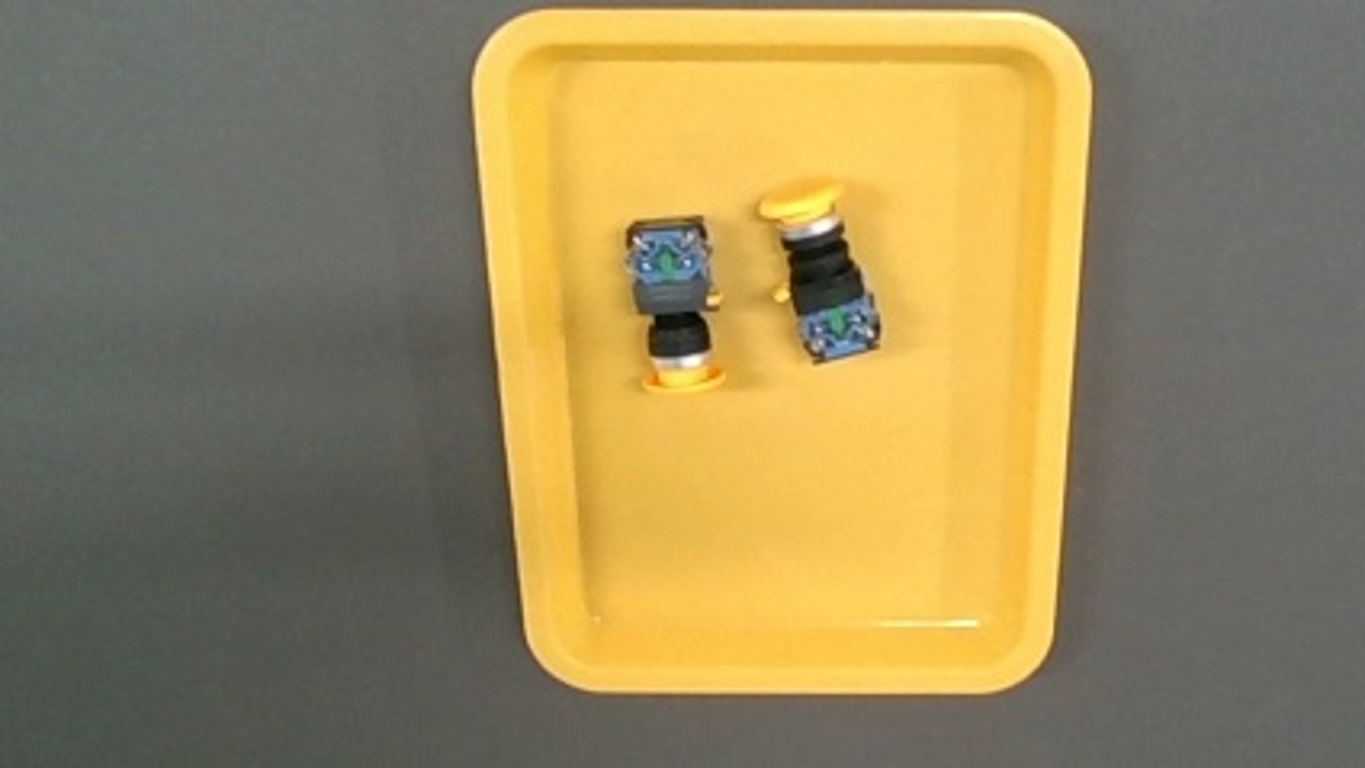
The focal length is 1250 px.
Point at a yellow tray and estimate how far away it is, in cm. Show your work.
Location: (804, 525)
Edges: (782, 14), (782, 689)
Size in the image = 689 - 14 = 675 px
True size ≈ 33.1 cm
Distance = focal length × true size / size in the image = 1250 × 33.1 / 675 = 61.3 cm
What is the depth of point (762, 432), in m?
0.617
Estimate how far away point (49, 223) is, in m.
0.584
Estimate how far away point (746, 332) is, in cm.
59.9
